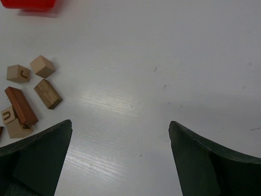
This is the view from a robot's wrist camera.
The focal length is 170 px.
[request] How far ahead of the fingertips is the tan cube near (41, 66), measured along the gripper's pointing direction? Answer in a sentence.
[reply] Measured along the approach axis, the fingertips are short of the tan cube near (41, 66) by 18.1 centimetres.
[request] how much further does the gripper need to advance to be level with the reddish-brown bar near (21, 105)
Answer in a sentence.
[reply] Projected onto the approach axis, the distance from the fingertips to the reddish-brown bar near (21, 105) comes to 12.6 centimetres.
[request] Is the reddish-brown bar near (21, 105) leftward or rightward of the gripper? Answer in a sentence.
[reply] To reach the reddish-brown bar near (21, 105), the hand has to go left.
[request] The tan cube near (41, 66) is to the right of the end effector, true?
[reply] no
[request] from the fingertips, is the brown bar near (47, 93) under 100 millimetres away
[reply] no
